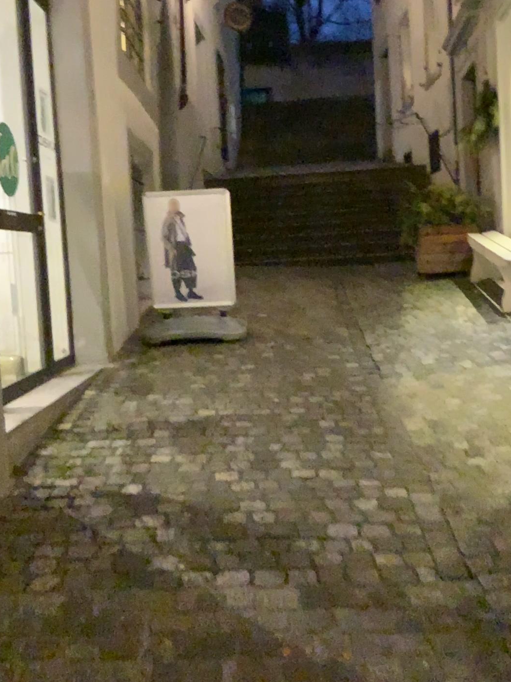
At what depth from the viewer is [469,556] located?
252 cm

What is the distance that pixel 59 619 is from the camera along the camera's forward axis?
225 cm

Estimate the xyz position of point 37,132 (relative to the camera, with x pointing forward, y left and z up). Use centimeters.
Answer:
(468, 132, 126)

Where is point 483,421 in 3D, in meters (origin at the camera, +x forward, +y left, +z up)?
(3.70, -1.09, -0.38)

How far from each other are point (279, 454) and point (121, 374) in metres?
1.74

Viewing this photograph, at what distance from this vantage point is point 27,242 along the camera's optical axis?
4.49m

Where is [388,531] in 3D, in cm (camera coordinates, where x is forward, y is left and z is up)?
(272, -46, -66)

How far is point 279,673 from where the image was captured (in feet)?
6.54

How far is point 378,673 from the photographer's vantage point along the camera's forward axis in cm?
198

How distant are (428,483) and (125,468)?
4.16 feet

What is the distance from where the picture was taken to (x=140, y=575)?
2.49 metres

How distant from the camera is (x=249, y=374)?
4.85 meters

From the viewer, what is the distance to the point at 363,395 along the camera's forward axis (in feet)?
14.1

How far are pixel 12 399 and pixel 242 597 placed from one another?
2.02 metres

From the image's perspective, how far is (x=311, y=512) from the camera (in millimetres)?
2893
